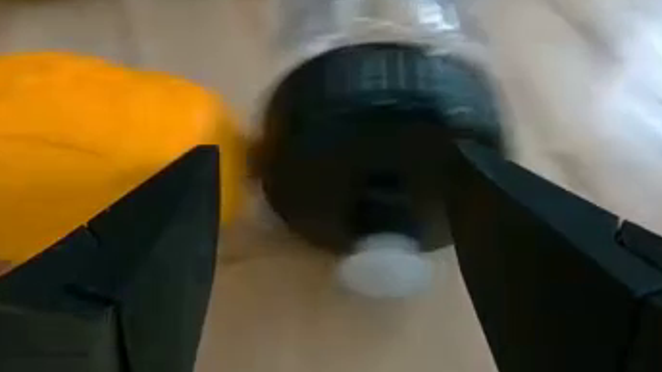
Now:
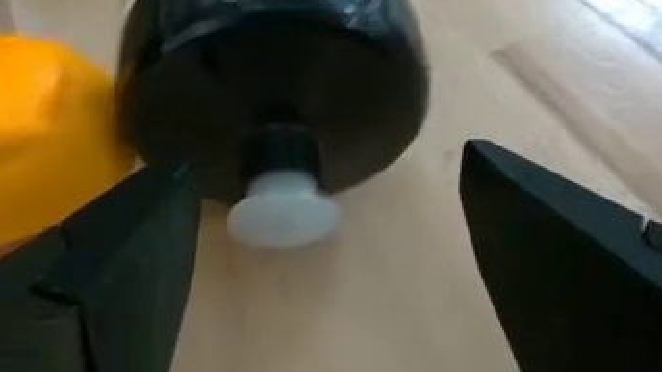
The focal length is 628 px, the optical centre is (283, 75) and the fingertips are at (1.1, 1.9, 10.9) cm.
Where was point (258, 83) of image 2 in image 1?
[383, 161]
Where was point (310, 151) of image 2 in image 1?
[411, 218]
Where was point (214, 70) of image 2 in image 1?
[346, 147]
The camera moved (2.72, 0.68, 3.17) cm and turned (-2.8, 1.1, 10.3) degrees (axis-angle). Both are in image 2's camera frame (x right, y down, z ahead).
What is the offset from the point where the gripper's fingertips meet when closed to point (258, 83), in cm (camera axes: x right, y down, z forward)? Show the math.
Match in image 1: (383, 161)
Lens distortion: small
With the camera's turn undone = (383, 161) rotated by (2.8, -1.1, -10.3) degrees = (381, 112)
Shift in x = 381 - 258 = 123 px
Pixels from centre = 381 - 283 = 98 px
Depth = (focal length * move right - pixels from centre * move ahead) / shift = (628 * 2.72 - 98 * 3.17) / 123 = (1708.16 - 310.66) / 123 = 1397.5 / 123 = 11.4 cm
Right of the camera = (x - centre x) * depth / focal length = (258 - 283) * 11.4 / 628 = -0.5 cm
Down from the camera = (y - centre y) * depth / focal length = (83 - 75) * 11.4 / 628 = 0.1 cm
Offset = (right, down, depth) - fingertips = (-0.5, 0.1, 11.4) - (1.1, 1.9, 10.9) = (-1.6, -1.8, 0.5) cm
Between the fingers? maybe
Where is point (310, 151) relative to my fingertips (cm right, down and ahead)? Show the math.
Match in image 1: (411, 218)
Lens distortion: small
With the camera's turn undone = (411, 218) rotated by (2.8, -1.1, -10.3) degrees = (418, 162)
Shift in x = 418 - 310 = 108 px
Pixels from centre = 418 - 283 = 135 px
Depth = (focal length * move right - pixels from centre * move ahead) / shift = (628 * 2.72 - 135 * 3.17) / 108 = (1708.16 - 427.95) / 108 = 1280.21 / 108 = 11.9 cm
Right of the camera = (x - centre x) * depth / focal length = (310 - 283) * 11.9 / 628 = 0.5 cm
Down from the camera = (y - centre y) * depth / focal length = (151 - 75) * 11.9 / 628 = 1.4 cm
Offset = (right, down, depth) - fingertips = (0.5, 1.4, 11.9) - (1.1, 1.9, 10.9) = (-0.6, -0.5, 1.0) cm
Between the fingers? maybe
